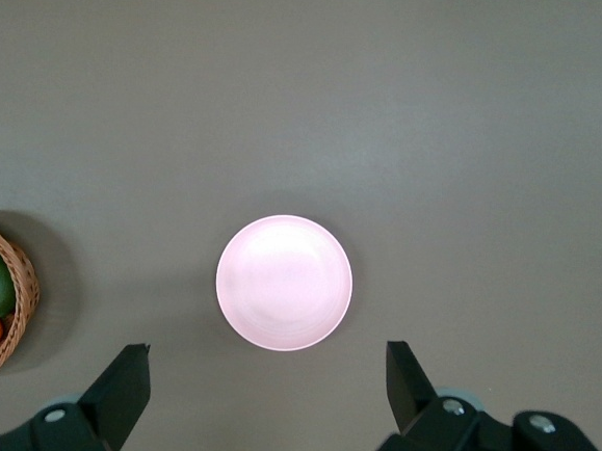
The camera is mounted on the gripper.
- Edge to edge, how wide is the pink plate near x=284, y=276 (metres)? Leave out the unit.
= 0.20
